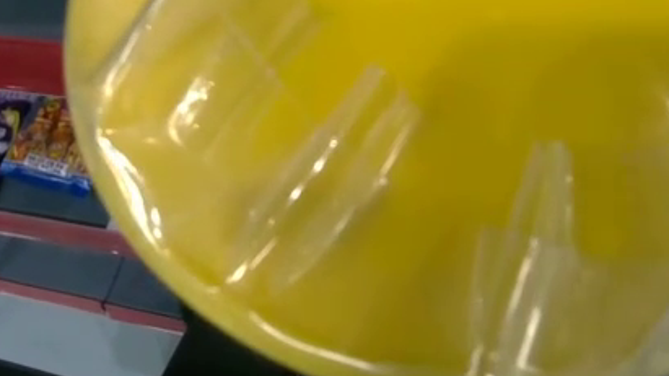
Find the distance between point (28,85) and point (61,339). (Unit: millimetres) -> 1027 millimeters
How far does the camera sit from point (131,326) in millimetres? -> 1193 millimeters
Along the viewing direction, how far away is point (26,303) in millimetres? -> 1245 millimeters
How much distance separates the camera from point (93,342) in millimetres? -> 1198 millimeters
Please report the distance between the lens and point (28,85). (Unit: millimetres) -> 358 millimeters
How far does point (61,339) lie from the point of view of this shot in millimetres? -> 1212 millimeters
